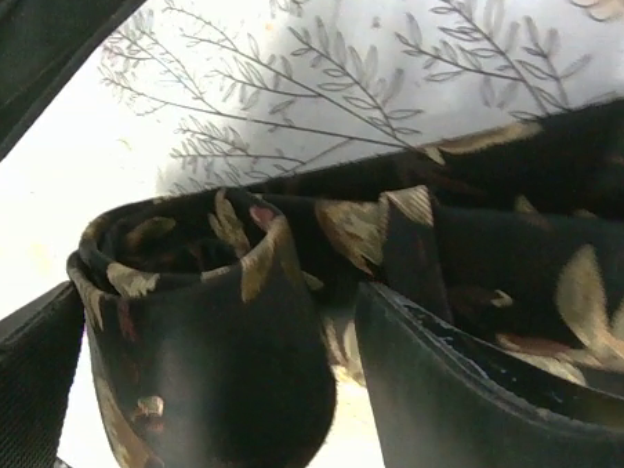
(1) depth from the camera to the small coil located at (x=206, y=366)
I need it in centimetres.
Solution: 12.8 centimeters.
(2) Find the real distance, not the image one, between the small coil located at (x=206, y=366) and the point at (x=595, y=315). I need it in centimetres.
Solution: 7.9 centimeters.
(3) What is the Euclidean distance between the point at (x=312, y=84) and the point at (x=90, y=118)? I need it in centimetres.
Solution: 8.8 centimeters.
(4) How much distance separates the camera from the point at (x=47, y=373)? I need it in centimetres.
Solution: 11.4 centimeters.
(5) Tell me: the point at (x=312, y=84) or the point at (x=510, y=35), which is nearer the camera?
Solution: The point at (x=510, y=35).
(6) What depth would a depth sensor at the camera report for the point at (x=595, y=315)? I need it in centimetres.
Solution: 12.7 centimeters.
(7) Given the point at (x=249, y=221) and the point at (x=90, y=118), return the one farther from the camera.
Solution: The point at (x=90, y=118).
